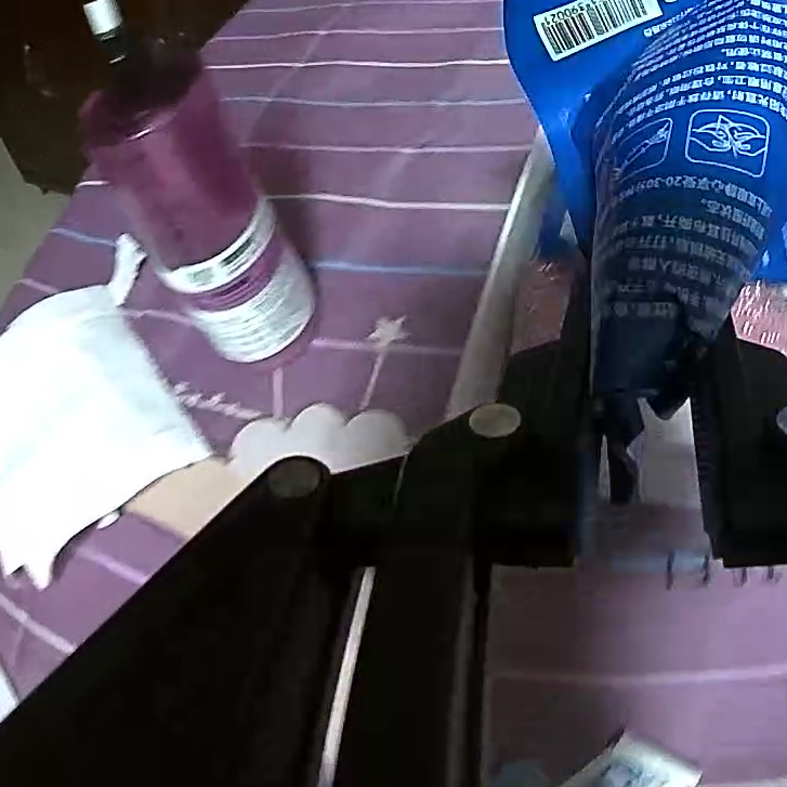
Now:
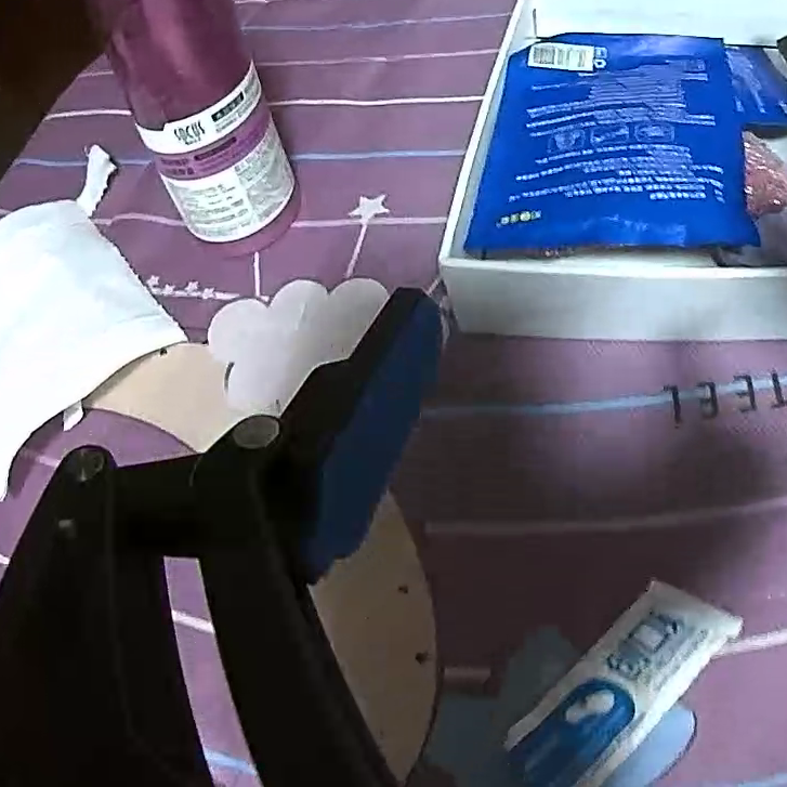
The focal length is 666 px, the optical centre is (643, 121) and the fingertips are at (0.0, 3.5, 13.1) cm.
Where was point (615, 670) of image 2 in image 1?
out of view
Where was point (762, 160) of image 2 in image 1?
[778, 319]
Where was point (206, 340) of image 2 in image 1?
[230, 457]
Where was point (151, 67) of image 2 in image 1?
[160, 209]
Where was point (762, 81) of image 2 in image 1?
out of view
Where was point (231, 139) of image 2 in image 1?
[242, 279]
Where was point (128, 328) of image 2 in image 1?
[156, 440]
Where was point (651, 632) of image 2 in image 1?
[616, 777]
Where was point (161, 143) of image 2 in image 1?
[175, 281]
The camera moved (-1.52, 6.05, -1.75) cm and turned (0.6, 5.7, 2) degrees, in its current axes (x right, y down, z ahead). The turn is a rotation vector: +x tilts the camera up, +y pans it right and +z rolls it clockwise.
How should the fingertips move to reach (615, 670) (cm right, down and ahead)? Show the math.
Match in image 1: out of view, so can't triangulate
Depth by eye ≈ 13.1 cm
Right of the camera ≈ -0.8 cm
Down from the camera ≈ 14.5 cm
From the fingertips = (right, down, depth) - fingertips = (-0.8, 14.5, 13.1) - (0.0, 3.5, 13.1) = (-0.8, 11.0, 0.0) cm
Would the fingertips close on that exact spot? no
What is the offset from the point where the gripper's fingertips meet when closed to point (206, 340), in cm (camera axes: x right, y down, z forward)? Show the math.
Match in image 1: (230, 457)
Lens distortion: too large to triangulate
Depth by eye ≈ 20.3 cm
Right of the camera ≈ -16.7 cm
Down from the camera ≈ 8.3 cm
From the fingertips = (right, down, depth) - fingertips = (-16.7, 8.3, 20.3) - (0.0, 3.5, 13.1) = (-16.7, 4.8, 7.2) cm
Would the fingertips close on that exact spot? no
